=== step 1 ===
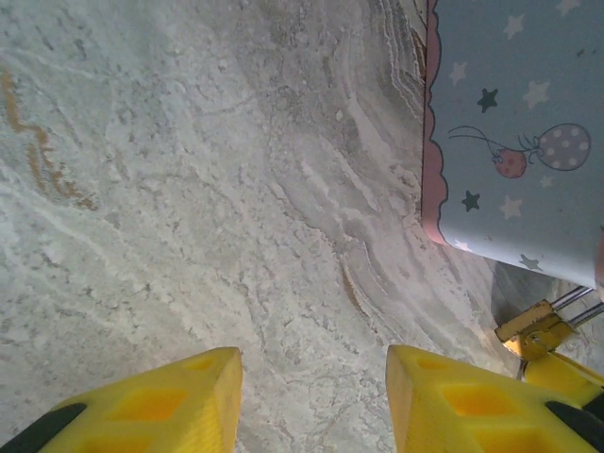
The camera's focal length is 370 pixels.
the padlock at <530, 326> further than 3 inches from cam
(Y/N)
Y.

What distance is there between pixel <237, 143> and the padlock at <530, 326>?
About 5.6 inches.

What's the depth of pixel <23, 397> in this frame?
About 3.6 inches.

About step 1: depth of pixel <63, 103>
About 3.3 inches.

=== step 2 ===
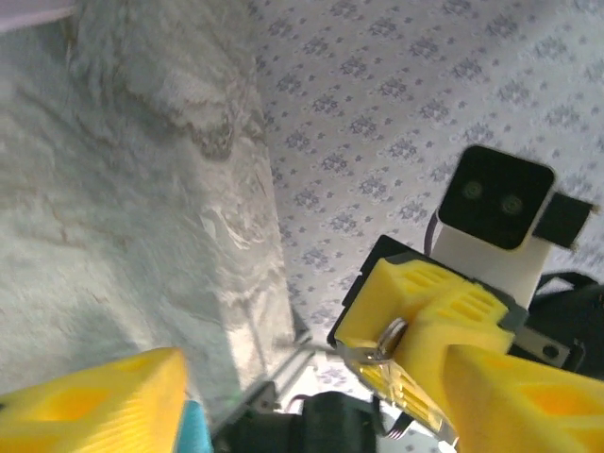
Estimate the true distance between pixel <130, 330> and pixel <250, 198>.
About 11.4 inches.

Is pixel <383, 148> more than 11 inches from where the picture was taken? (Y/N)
Y.

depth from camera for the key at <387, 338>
About 4.1 inches.

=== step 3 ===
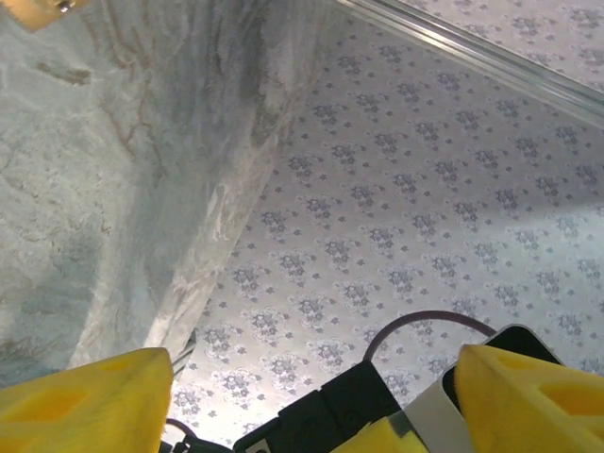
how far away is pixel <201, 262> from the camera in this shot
About 16.8 inches.

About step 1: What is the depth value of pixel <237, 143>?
About 4.0 inches.

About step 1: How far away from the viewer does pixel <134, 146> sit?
About 3.6 inches.

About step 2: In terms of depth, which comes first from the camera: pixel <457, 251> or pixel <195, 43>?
Pixel <457, 251>.

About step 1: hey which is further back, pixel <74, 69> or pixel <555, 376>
Pixel <555, 376>.

